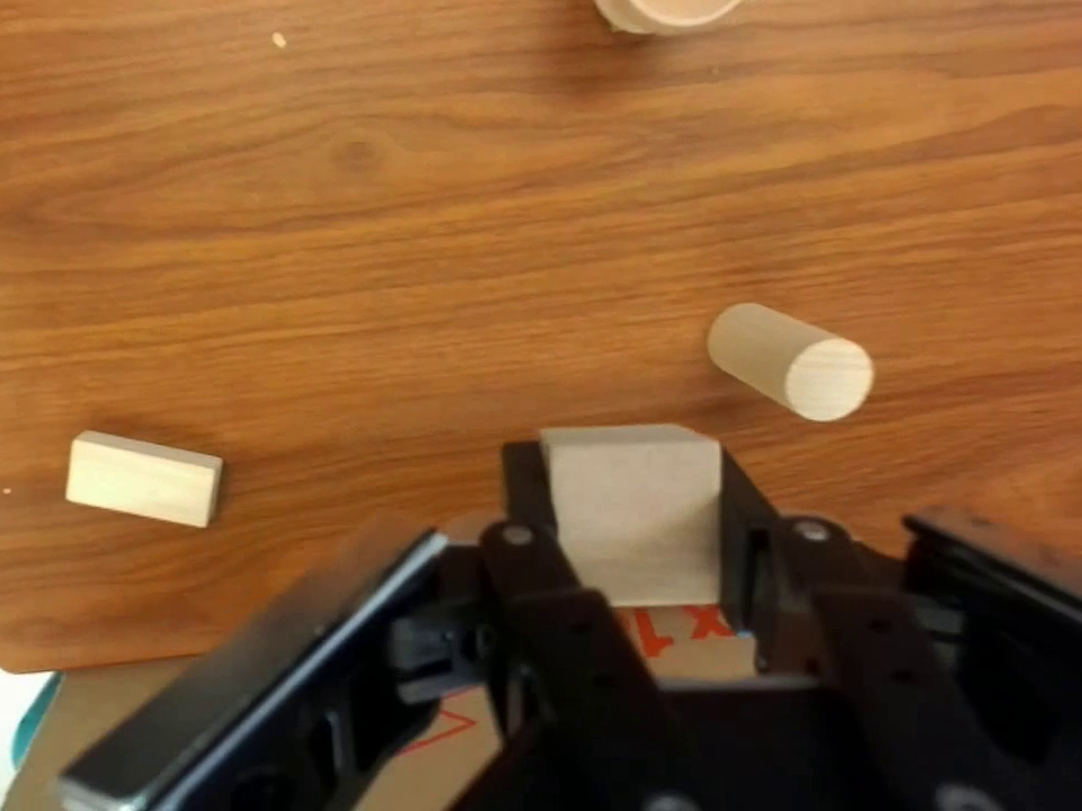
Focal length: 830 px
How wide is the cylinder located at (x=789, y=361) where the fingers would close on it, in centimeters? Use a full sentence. The cylinder located at (x=789, y=361) is approximately 3.2 centimeters in width.
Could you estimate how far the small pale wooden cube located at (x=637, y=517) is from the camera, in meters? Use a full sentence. The estimated depth of the small pale wooden cube located at (x=637, y=517) from the camera is 0.157 meters.
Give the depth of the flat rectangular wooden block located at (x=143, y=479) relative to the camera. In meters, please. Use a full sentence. The distance from the camera to the flat rectangular wooden block located at (x=143, y=479) is 0.365 meters.
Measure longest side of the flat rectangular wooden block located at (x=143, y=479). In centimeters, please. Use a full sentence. Taking its longest dimension, the flat rectangular wooden block located at (x=143, y=479) measures about 6.5 centimeters.
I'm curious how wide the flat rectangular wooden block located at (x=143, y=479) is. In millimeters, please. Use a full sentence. The span of the flat rectangular wooden block located at (x=143, y=479) from edge to edge is 33 millimeters.
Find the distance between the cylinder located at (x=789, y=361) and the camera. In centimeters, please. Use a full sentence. From the viewpoint of this photo, the cylinder located at (x=789, y=361) is 30.1 centimeters away.
